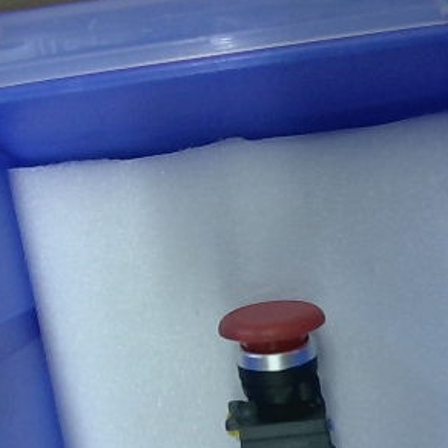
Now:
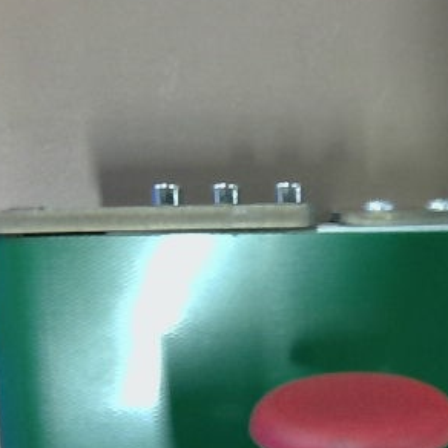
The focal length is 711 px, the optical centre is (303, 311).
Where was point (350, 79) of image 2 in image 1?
out of view
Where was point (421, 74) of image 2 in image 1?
out of view
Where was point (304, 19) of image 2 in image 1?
out of view
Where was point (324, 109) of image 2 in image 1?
out of view
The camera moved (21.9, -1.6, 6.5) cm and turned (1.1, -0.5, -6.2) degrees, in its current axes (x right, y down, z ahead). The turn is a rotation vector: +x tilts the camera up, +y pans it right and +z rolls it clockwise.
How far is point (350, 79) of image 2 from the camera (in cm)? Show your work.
In image 1: out of view, so can't triangulate
Estimated depth: about 22.1 cm
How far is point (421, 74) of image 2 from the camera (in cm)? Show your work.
In image 1: out of view, so can't triangulate
Estimated depth: about 22.1 cm
